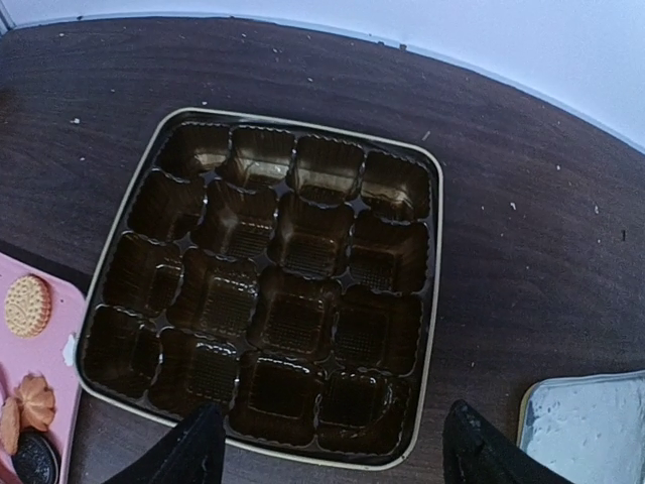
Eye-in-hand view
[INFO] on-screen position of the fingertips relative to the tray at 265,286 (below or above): below
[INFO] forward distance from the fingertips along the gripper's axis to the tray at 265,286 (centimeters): 9.6
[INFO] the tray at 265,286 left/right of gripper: left
